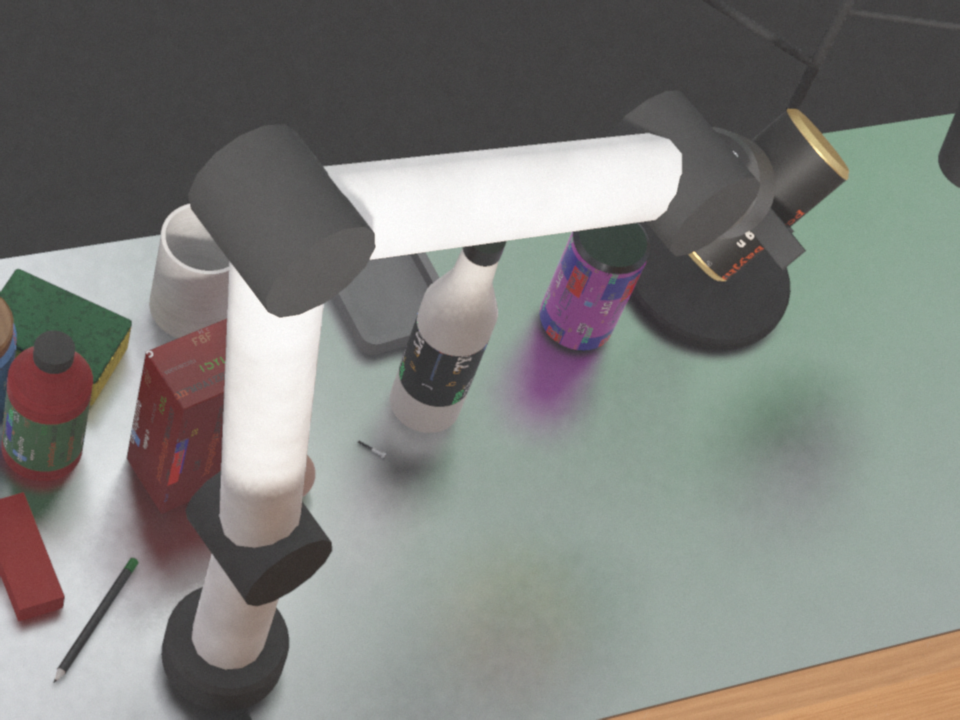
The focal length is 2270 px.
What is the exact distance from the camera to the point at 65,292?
1.816m

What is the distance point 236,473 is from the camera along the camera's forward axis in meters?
1.434

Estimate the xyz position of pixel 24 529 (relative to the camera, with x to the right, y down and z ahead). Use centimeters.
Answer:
(-34.4, 12.8, 171.4)

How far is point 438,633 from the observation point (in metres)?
1.765

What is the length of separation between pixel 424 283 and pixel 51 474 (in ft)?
1.227

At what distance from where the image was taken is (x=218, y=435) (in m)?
1.713

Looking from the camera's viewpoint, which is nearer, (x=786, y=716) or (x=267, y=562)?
(x=786, y=716)

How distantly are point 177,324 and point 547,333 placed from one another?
0.318 metres

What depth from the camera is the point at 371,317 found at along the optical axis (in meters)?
1.913

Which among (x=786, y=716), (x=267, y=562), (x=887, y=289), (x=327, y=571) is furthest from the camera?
(x=887, y=289)

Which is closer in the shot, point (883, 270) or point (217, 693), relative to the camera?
point (217, 693)

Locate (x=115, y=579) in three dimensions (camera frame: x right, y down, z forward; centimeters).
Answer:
(-27.7, 16.7, 172.9)

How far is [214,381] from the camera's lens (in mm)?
1663

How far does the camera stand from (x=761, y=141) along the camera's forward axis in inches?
63.52

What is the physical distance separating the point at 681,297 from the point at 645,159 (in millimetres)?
622

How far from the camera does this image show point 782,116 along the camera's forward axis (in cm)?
161.6

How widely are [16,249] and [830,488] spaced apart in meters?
1.314

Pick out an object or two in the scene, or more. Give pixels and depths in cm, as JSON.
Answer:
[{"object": "bottle", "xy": [46, 408], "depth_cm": 168.0}, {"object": "pen", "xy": [96, 618], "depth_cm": 169.9}]
